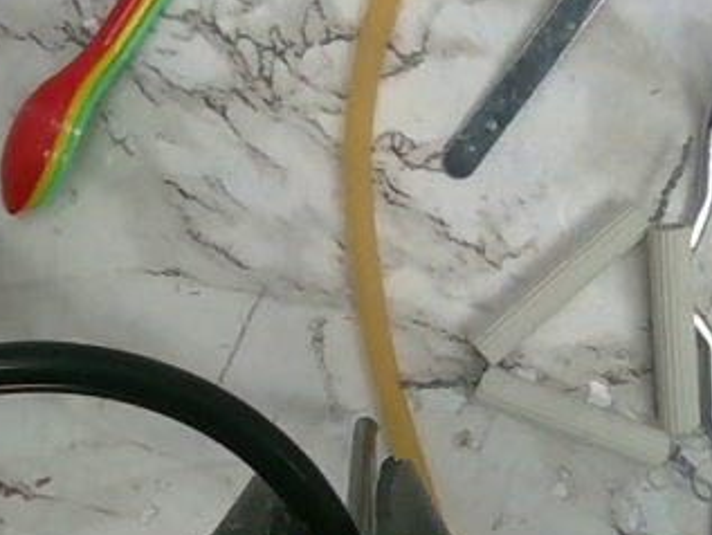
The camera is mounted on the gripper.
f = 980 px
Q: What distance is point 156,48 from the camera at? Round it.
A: 10 inches
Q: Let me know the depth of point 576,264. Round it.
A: 10 inches
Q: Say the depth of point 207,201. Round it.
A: 10 inches
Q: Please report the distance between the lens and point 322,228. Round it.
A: 10 inches
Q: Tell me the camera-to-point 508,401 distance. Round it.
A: 10 inches
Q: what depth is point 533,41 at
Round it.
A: 10 inches
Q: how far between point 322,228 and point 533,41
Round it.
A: 3 inches
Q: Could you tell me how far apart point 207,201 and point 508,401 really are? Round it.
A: 4 inches
